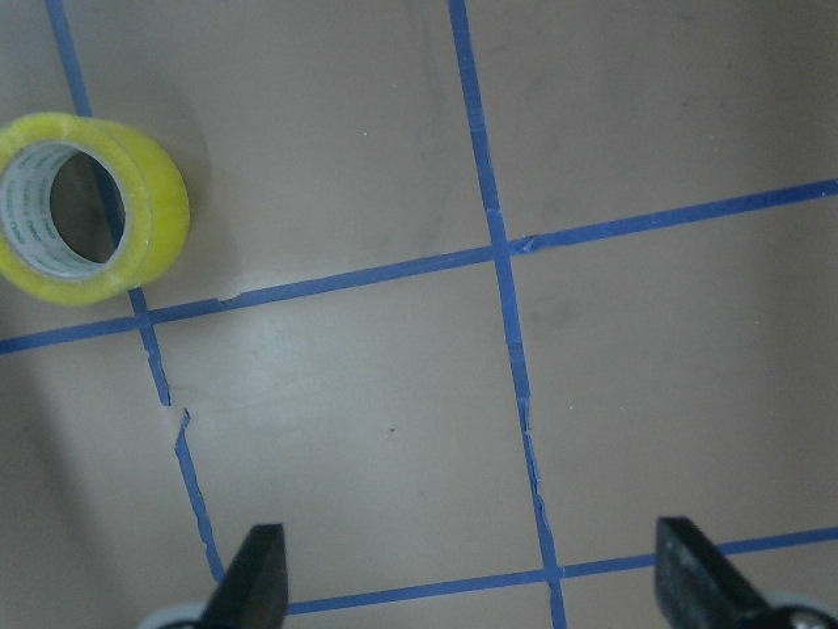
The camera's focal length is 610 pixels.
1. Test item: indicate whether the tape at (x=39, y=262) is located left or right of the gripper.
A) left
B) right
A
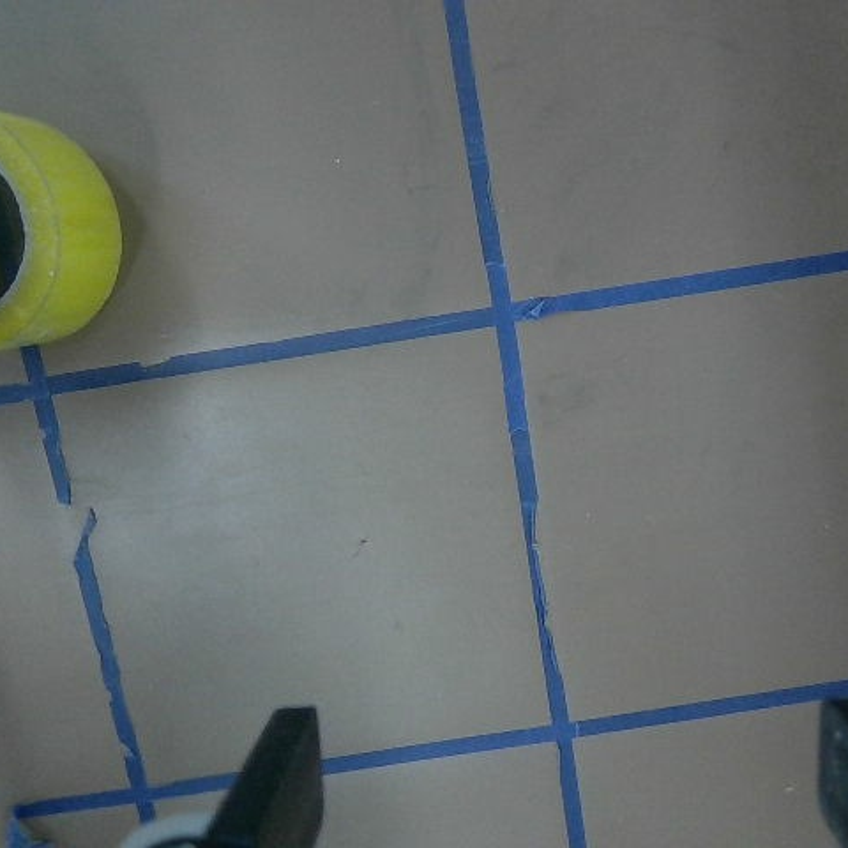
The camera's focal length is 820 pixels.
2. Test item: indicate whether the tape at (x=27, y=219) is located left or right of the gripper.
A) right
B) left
B
